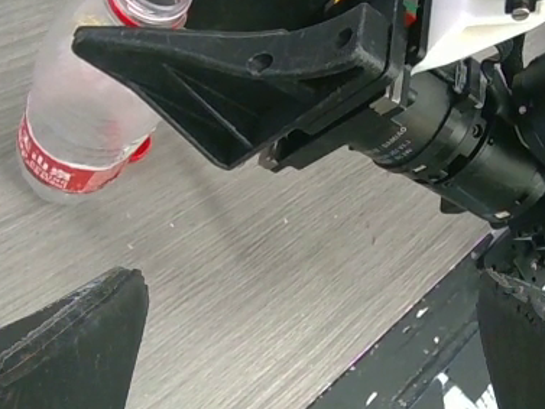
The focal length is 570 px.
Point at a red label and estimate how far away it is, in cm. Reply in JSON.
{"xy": [64, 177], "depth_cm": 32.1}
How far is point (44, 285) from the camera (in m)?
0.37
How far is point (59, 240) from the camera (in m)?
0.38
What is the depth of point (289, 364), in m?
0.44
